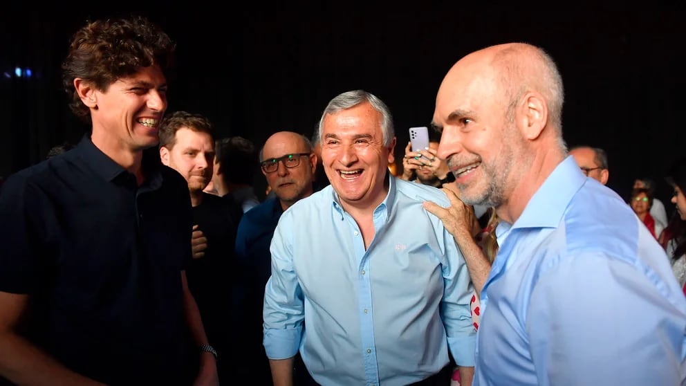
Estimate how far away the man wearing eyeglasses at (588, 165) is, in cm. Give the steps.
Endpoints: (577, 146), (606, 184)
Physical size ≈ 26.1 cm
Size in the image = √((606 - 577)² + (184 - 146)²) = 48 px
Focal length ≈ 520 px
Depth = focal length × physical size / size in the image = 520 × 26.1 / 48 = 282.8 cm
